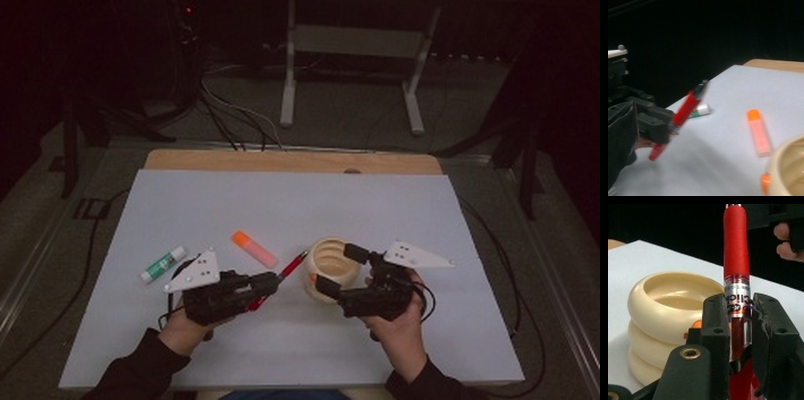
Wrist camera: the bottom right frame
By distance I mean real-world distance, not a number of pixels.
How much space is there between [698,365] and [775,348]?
0.02 meters

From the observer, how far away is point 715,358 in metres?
0.07

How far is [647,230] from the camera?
1.36 m

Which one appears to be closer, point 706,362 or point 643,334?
point 706,362

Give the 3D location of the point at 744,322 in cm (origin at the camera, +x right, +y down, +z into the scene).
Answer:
(1.4, 0.8, 9.0)

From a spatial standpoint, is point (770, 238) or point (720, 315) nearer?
point (720, 315)

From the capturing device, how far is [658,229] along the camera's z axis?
52.52 inches

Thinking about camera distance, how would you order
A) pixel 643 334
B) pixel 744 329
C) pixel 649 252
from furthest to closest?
pixel 649 252 > pixel 643 334 > pixel 744 329

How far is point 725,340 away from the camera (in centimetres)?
7.2

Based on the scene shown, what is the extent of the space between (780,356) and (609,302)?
0.35 metres

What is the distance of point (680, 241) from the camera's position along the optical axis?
4.268ft

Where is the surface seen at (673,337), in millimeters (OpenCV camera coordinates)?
(-27, 29, 205)

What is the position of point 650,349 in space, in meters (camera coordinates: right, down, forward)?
(-0.049, 0.042, 0.220)

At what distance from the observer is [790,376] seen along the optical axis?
7.1 centimetres

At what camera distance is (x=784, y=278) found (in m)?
1.01

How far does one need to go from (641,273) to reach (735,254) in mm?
409

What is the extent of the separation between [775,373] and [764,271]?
1.00 metres

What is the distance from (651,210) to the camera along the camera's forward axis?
1.30m

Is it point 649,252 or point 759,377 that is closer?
point 759,377

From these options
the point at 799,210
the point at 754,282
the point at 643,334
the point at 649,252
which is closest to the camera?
the point at 799,210

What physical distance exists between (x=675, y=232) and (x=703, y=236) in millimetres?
167

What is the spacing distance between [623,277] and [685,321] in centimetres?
29.7

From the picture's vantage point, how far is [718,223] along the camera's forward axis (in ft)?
3.86
